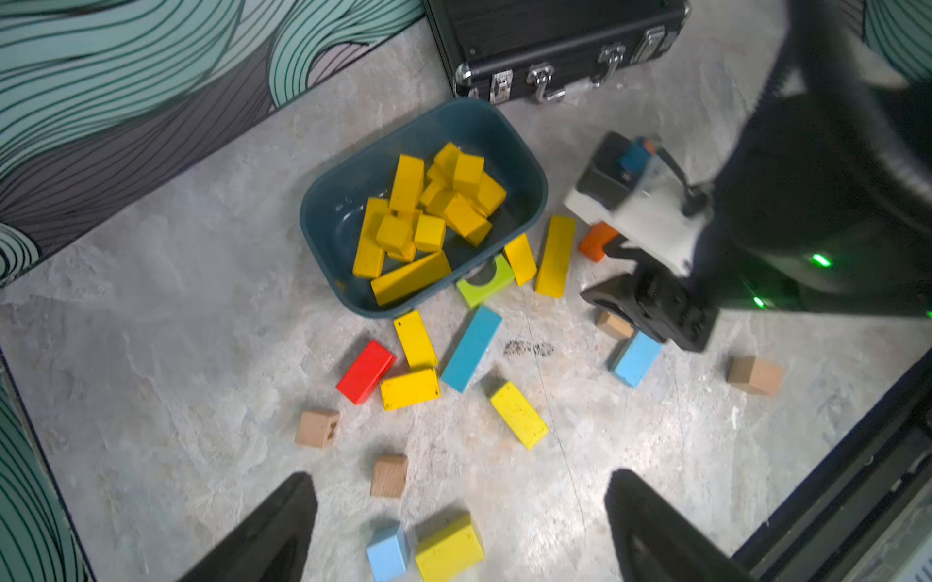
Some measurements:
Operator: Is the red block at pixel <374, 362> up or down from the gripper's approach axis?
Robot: down
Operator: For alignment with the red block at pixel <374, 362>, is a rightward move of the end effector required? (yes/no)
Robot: no
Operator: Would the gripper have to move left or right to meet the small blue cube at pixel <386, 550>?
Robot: left
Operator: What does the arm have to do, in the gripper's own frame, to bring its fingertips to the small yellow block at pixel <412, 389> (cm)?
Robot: 4.8 centimetres to the left, 14.1 centimetres down, 19.1 centimetres forward
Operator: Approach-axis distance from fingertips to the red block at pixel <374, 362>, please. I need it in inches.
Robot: 8.1 inches
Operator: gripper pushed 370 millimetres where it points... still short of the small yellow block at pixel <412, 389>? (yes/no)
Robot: no
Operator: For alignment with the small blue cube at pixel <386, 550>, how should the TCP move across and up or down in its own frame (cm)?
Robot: 6.8 centimetres to the left, 24.2 centimetres down
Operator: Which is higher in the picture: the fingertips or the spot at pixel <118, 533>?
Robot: the fingertips
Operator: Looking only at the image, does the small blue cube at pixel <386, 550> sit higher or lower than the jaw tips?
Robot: lower
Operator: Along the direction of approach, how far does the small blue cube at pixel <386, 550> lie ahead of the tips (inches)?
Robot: 4.1 inches
